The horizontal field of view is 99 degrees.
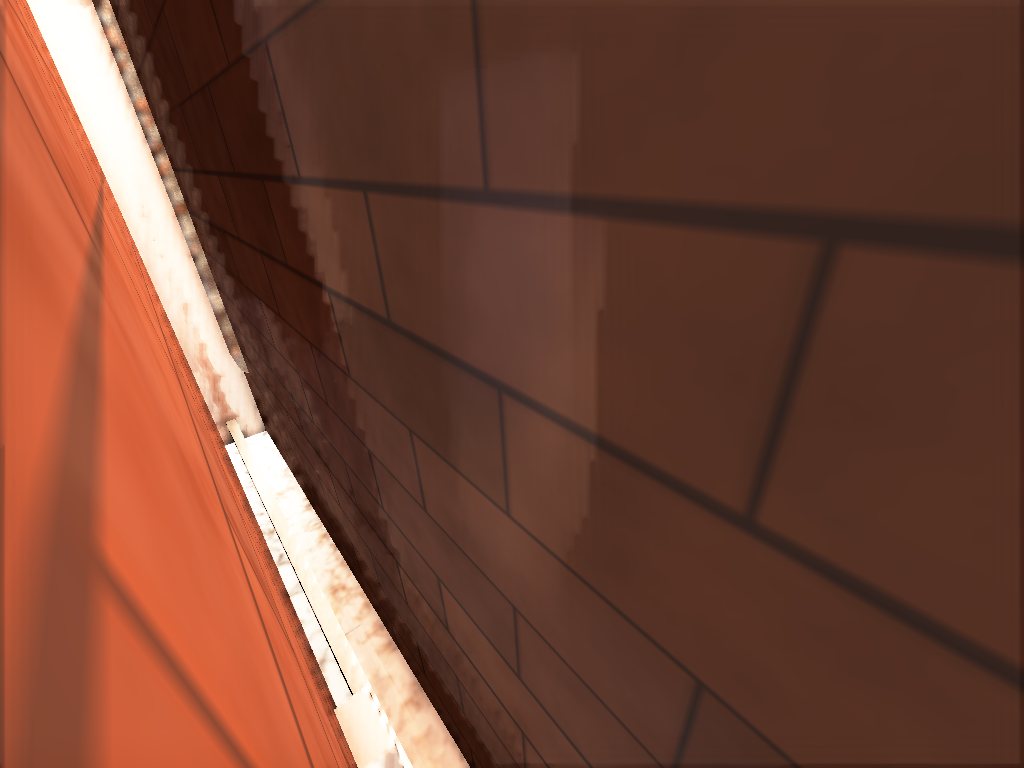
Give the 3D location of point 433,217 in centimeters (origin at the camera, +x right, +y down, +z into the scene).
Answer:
(-4.3, -9.2, 24.3)

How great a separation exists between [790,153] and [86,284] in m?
0.15

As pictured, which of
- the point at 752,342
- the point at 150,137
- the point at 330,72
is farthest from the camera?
the point at 150,137

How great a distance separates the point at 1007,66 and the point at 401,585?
2.421ft

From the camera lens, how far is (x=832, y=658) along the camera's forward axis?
0.478 ft

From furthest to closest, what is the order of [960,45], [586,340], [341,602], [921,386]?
[341,602], [586,340], [921,386], [960,45]

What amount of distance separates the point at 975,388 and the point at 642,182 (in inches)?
3.90

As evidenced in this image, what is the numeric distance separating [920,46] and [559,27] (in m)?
0.10

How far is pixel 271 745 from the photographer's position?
0.06 metres

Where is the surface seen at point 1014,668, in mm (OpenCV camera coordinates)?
(124, 70, 108)

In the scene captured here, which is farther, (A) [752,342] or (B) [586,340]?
(B) [586,340]

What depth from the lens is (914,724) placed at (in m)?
0.13

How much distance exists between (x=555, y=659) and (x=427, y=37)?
1.254 ft

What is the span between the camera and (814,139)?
10.3 cm

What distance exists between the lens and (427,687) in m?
0.80

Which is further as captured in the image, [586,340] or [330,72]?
[330,72]

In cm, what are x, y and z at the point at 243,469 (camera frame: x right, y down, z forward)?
(-90.2, 28.7, 147.5)

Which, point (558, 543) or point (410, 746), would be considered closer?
point (558, 543)

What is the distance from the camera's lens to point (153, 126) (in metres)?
1.08

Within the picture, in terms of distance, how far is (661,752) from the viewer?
250 mm

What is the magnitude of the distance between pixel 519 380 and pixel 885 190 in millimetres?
162

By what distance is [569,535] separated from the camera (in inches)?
9.71

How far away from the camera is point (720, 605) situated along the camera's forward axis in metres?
0.18
